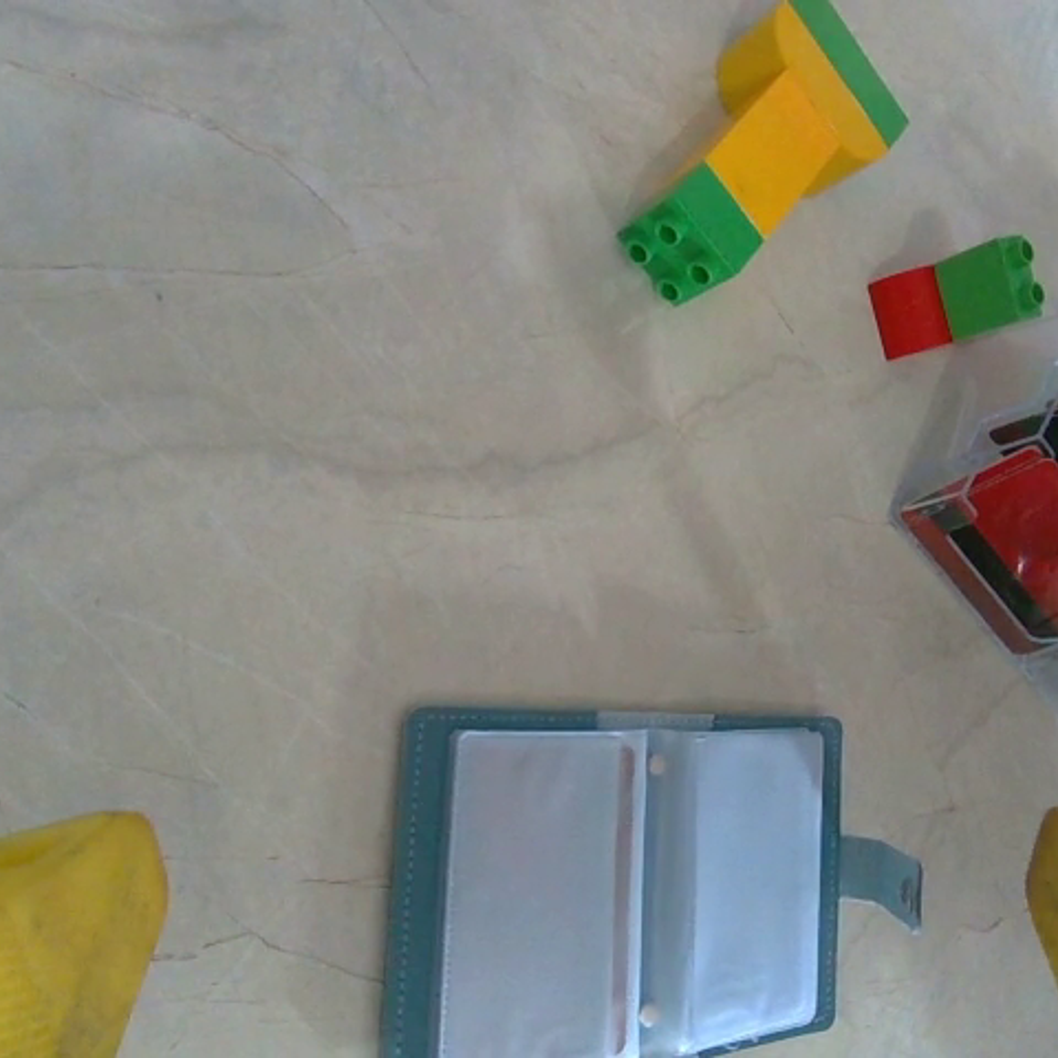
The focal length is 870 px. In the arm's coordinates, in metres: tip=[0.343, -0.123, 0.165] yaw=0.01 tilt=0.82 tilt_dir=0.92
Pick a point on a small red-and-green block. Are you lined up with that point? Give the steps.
Small red-and-green block: at (988, 285)
Spot straight below the gripper: (273, 757)
Offset right in the picture ≈ 0.237 m
Offset up in the picture ≈ 0.161 m
Picture right, in the arm's axes = (cos(yaw), sin(yaw)) = (cos(0.01), sin(0.01)) = (1.000, 0.010)
Picture up, in the arm's axes = (-sin(yaw), cos(yaw)) = (-0.010, 1.000)
Move = offset right · picture right + offset up · picture up = 0.237 · (1.000, 0.010) + 0.161 · (-0.010, 1.000) = (0.235, 0.163) m
Goal = tip + move = (0.343, -0.123) + (0.235, 0.163) = (0.578, 0.040) m
Distance to move = √(0.235² + 0.163²) = 0.286 m
Lined up (within 0.02 m)? 0.286 ≥ 0.02, so no
